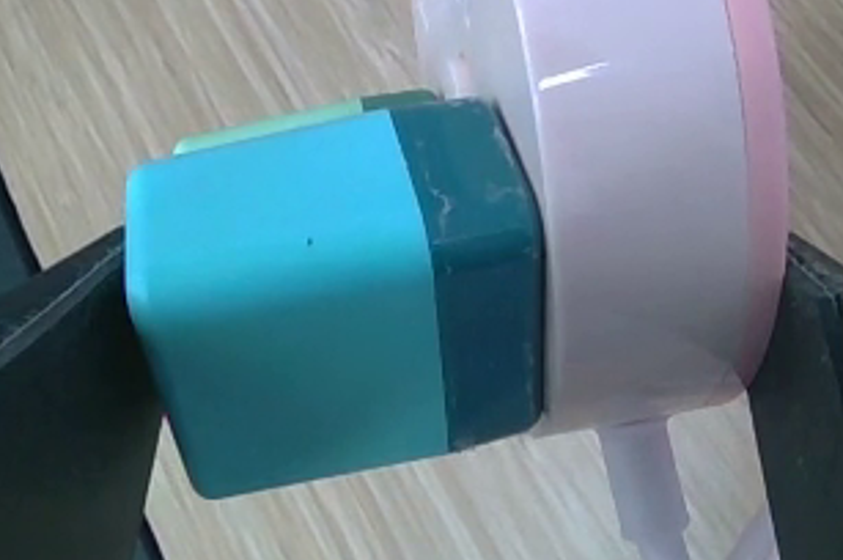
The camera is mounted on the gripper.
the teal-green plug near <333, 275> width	4.2 cm
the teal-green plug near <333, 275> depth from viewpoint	11.0 cm
